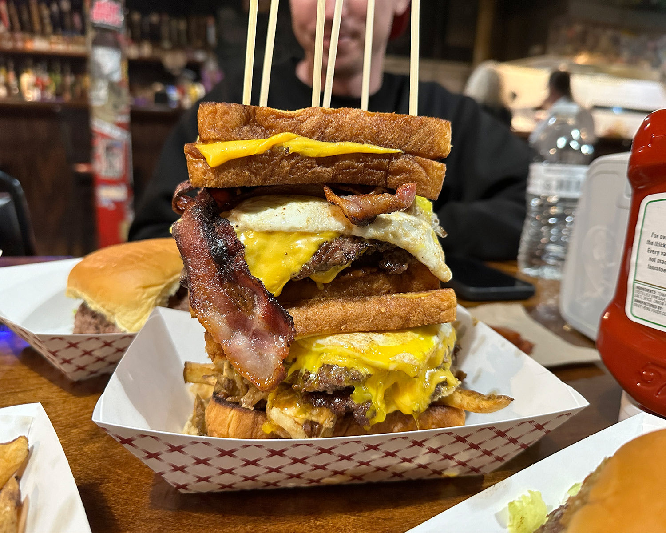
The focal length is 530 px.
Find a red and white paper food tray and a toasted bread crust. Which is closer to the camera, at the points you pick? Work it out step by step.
Red and white paper food tray: pixel (332, 460), depth ≈ 19.4 cm
Toasted bread crust: pixel (318, 170), depth ≈ 22.5 cm
Comparison: 19.4 < 22.5
Answer: red and white paper food tray
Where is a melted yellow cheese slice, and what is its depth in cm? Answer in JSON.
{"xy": [288, 145], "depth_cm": 21.5}
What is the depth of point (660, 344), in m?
0.217
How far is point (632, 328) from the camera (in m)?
0.232
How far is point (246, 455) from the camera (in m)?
0.186
